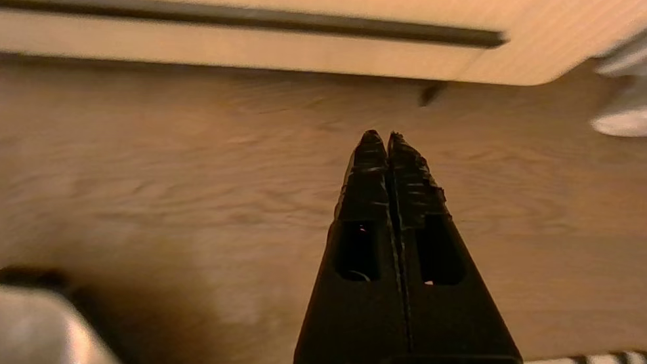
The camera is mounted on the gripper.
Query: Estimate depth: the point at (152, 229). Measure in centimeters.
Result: The camera is 68.5 cm from the point at (152, 229).
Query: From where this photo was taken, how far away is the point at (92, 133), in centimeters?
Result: About 71.7 cm.
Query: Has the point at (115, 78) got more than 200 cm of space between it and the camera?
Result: no
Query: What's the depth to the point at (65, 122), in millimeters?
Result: It's roughly 719 mm from the lens.
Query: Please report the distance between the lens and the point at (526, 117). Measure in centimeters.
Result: 75.1 cm or so.
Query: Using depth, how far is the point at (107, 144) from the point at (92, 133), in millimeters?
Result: It comes to 32 mm.
